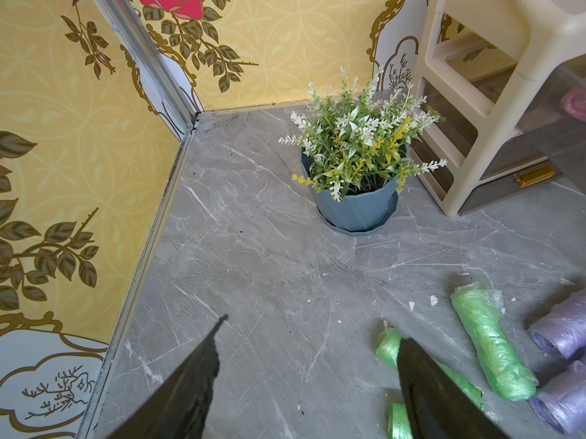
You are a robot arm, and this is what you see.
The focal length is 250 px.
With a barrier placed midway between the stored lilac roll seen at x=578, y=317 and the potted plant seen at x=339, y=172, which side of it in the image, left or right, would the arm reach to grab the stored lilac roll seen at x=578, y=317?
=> right
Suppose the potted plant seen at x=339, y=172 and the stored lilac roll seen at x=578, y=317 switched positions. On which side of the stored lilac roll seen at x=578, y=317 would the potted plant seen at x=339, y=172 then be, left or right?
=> right
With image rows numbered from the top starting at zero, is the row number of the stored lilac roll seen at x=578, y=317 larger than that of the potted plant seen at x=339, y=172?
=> yes
